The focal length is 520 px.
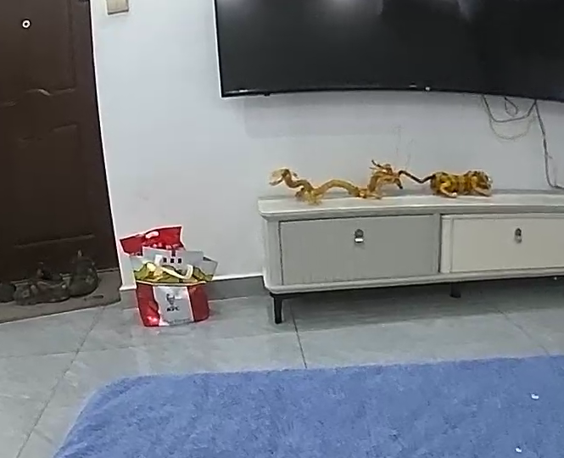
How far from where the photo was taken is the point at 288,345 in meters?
1.69

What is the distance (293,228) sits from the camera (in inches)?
70.46

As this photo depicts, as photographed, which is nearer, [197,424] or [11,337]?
[197,424]

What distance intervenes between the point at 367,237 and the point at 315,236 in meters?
0.18

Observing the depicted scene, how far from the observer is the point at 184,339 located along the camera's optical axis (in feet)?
5.92

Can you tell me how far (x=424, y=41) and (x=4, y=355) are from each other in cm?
202.5

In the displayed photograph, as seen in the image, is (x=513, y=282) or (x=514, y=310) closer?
(x=514, y=310)

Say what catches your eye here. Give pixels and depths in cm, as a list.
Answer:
- low cabinet [466, 248]: 186.4 cm
- brown door [29, 108]: 251.9 cm
- blue rug [355, 447]: 40.8 cm
- red bag [169, 282]: 188.6 cm

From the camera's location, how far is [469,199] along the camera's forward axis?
1902 millimetres

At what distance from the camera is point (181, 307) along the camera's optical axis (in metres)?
1.91

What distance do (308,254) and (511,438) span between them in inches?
56.28

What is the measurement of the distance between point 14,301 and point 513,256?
227.7cm

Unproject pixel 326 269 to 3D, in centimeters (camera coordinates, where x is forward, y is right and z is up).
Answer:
(183.8, 15.9, -14.1)

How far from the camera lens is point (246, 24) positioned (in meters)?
1.85

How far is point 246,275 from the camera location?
2129mm

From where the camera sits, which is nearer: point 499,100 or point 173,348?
point 173,348

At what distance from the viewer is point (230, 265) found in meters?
2.12

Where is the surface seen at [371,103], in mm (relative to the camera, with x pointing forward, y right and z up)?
(2011, 346, 508)
